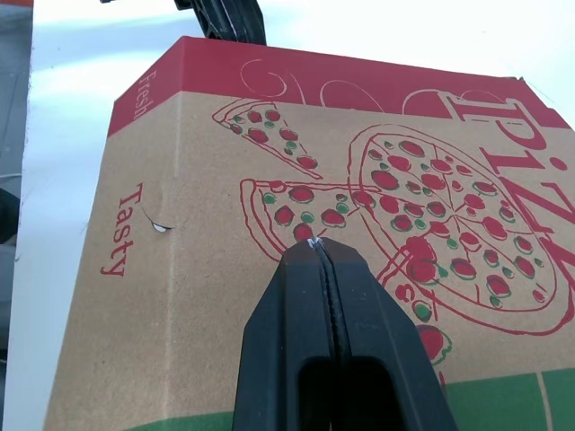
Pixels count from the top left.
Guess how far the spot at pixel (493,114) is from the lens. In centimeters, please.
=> ~19.0 centimetres
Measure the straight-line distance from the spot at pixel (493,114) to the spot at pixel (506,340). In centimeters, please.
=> ~13.4 centimetres
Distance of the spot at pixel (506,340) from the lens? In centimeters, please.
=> ~10.6 centimetres
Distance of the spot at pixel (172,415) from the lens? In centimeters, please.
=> ~7.6 centimetres
